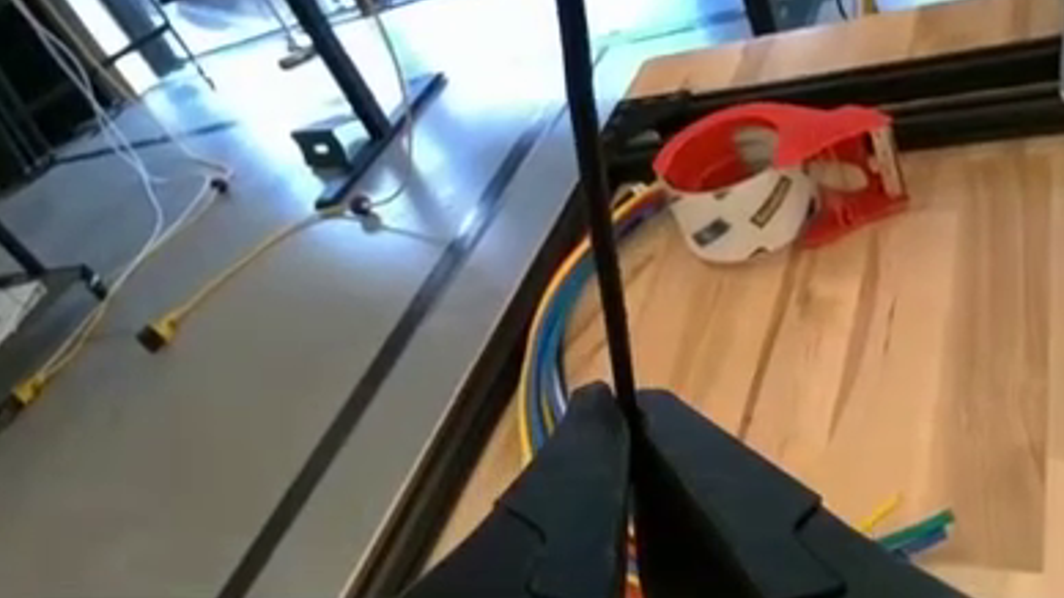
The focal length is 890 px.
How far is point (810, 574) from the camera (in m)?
0.062
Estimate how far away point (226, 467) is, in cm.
208.1
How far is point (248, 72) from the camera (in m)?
4.313
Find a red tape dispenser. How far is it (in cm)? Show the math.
Location: (769, 182)
Endpoints: (670, 198), (895, 148)
Apparent span = √((895 − 670)² + (198 − 148)²) = 230 px
Real span ≈ 12.3 cm
Depth = focal length × real span / apparent span = 890 × 12.3 / 230 = 47.6 cm
